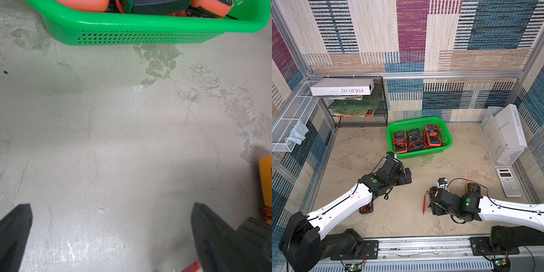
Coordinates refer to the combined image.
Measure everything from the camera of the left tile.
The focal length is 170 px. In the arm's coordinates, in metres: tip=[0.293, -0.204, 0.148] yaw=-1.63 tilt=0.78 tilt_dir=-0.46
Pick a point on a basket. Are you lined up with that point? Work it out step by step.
Basket: at (139, 25)
Spot straight below the gripper: (76, 184)
Offset right in the image ≈ 0.039 m
Offset up in the image ≈ 0.152 m
Image right, in the arm's axes = (cos(yaw), sin(yaw)) = (cos(-1.63), sin(-1.63)) = (-0.059, -0.998)
Image up, in the arm's axes = (-sin(yaw), cos(yaw)) = (0.998, -0.059)
Move = offset right × image right + offset up × image up = 0.039 × (-0.059, -0.998) + 0.152 × (0.998, -0.059) = (0.149, -0.048) m
Target = tip + move = (0.293, -0.204) + (0.149, -0.048) = (0.442, -0.252) m
Distance to move = √(0.149² + (-0.048)²) = 0.157 m
Lined up (within 0.02 m)? 0.157 ≥ 0.02, so no
